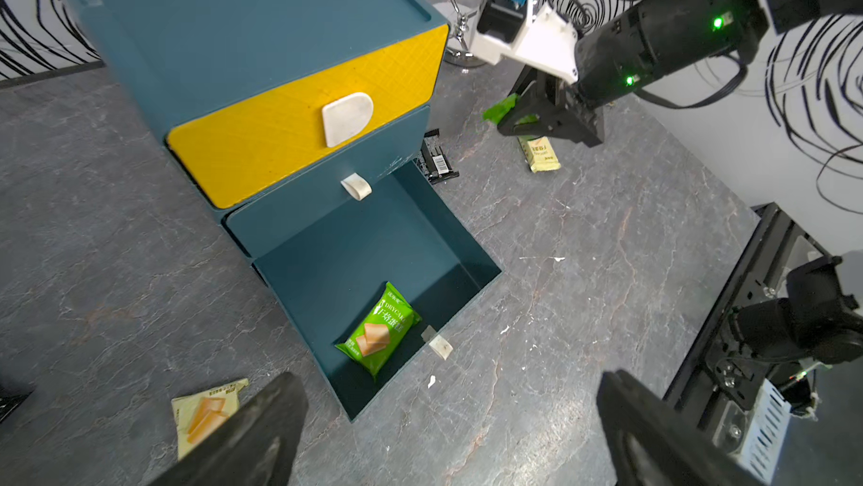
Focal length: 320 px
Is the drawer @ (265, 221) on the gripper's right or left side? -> Left
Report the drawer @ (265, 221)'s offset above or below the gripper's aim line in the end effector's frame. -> 2.7 centimetres down
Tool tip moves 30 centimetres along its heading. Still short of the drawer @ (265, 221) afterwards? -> No
